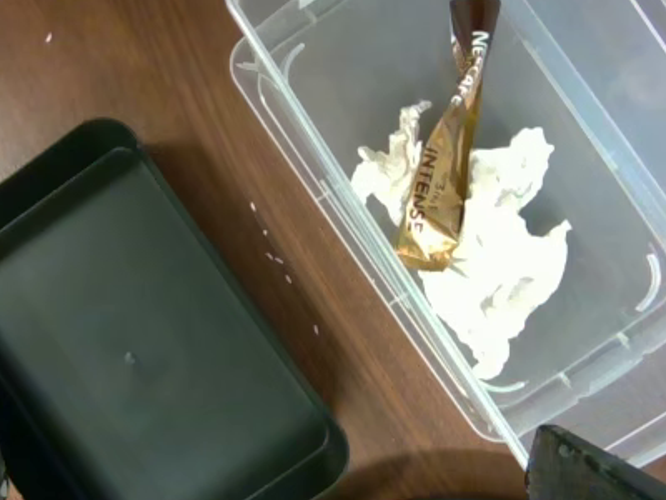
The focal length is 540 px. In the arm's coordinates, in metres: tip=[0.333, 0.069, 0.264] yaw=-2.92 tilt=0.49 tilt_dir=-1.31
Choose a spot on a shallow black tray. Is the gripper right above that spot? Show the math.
Shallow black tray: at (97, 340)
Spot straight below the gripper: (276, 331)
Error right in the image ≈ -0.123 m
Error up in the image ≈ -0.008 m
Image right, in the arm's axes = (cos(yaw), sin(yaw)) = (cos(-2.92), sin(-2.92)) = (-0.976, -0.220)
Image up, in the arm's axes = (-sin(yaw), cos(yaw)) = (0.220, -0.976)
Move = error right × image right + error up × image up = -0.123 × (-0.976, -0.220) + (-0.008) × (0.220, -0.976) = (0.118, 0.035) m
Target = tip + move = (0.333, 0.069) + (0.118, 0.035) = (0.451, 0.104) m
Length of the move = √(0.118² + 0.035²) = 0.123 m
Lined up (within 0.02 m)? 0.123 ≥ 0.02, so no
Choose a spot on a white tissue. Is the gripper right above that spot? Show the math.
White tissue: at (487, 292)
Spot straight below the gripper: (276, 331)
Error right in the image ≈ 0.132 m
Error up in the image ≈ 0.028 m
Image right, in the arm's axes = (cos(yaw), sin(yaw)) = (cos(-2.92), sin(-2.92)) = (-0.976, -0.220)
Image up, in the arm's axes = (-sin(yaw), cos(yaw)) = (0.220, -0.976)
Move = error right × image right + error up × image up = 0.132 × (-0.976, -0.220) + 0.028 × (0.220, -0.976) = (-0.123, -0.056) m
Target = tip + move = (0.333, 0.069) + (-0.123, -0.056) = (0.210, 0.013) m
Length of the move = √((-0.123)² + (-0.056)²) = 0.135 m
Lined up (within 0.02 m)? 0.135 ≥ 0.02, so no
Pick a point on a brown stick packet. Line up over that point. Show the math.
Brown stick packet: at (427, 240)
Spot straight below the gripper: (276, 331)
Error right in the image ≈ 0.092 m
Error up in the image ≈ 0.059 m
Image right, in the arm's axes = (cos(yaw), sin(yaw)) = (cos(-2.92), sin(-2.92)) = (-0.976, -0.220)
Image up, in the arm's axes = (-sin(yaw), cos(yaw)) = (0.220, -0.976)
Move = error right × image right + error up × image up = 0.092 × (-0.976, -0.220) + 0.059 × (0.220, -0.976) = (-0.077, -0.078) m
Target = tip + move = (0.333, 0.069) + (-0.077, -0.078) = (0.256, -0.009) m
Length of the move = √((-0.077)² + (-0.078)²) = 0.110 m
Lined up before the move (within 0.02 m)? 0.110 ≥ 0.02, so no
